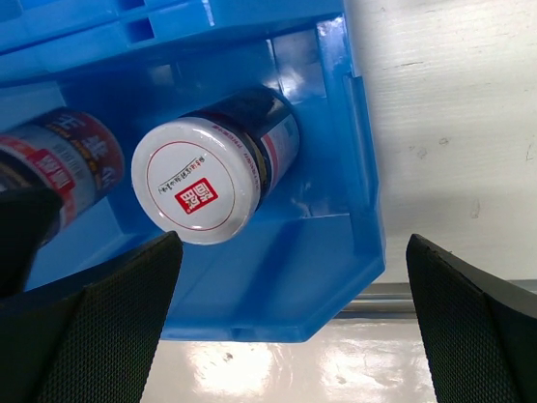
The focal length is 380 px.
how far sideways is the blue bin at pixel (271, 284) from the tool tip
Left 1.5 cm.

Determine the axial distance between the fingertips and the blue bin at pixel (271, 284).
~1.7 cm.

